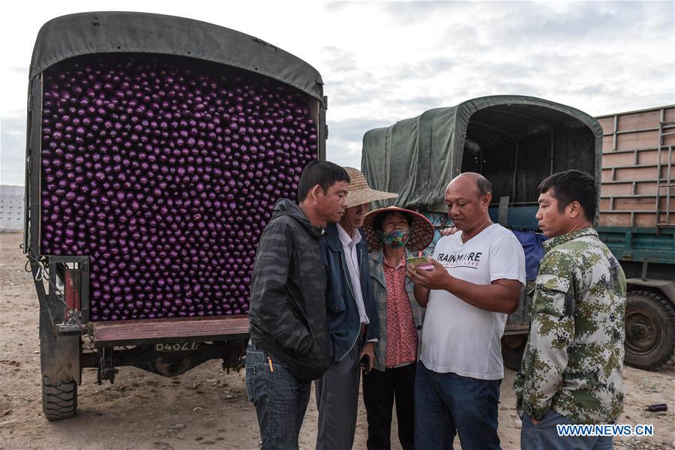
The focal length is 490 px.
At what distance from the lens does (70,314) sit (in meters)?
3.61

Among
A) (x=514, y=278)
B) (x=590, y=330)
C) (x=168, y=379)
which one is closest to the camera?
(x=590, y=330)

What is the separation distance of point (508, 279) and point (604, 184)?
18.8ft

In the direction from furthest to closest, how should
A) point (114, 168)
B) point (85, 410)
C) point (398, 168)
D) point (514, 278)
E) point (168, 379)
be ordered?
point (398, 168), point (168, 379), point (85, 410), point (114, 168), point (514, 278)

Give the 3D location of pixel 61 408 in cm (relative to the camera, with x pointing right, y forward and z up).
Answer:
(-230, 411, -153)

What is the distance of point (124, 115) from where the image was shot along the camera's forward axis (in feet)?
12.2

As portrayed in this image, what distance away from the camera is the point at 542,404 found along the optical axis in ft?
6.37

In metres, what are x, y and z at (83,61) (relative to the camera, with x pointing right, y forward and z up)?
(-1.91, 3.71, 1.23)

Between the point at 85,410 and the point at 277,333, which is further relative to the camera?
the point at 85,410

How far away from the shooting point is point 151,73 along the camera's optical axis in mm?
3838

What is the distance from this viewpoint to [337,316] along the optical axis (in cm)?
238

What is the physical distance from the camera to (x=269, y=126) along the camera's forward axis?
422 cm

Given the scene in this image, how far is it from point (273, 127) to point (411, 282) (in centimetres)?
192

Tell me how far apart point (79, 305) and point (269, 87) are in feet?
7.61

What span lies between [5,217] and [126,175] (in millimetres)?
31975

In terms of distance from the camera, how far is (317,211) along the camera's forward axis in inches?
91.5

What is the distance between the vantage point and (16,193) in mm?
31266

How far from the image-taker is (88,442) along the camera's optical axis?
12.4 feet

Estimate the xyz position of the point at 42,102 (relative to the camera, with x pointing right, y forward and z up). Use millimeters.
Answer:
(-2098, 3500, 872)

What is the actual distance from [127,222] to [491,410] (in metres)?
2.88

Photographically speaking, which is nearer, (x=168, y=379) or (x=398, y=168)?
(x=168, y=379)

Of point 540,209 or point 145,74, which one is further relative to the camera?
point 145,74

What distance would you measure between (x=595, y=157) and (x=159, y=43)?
486 cm
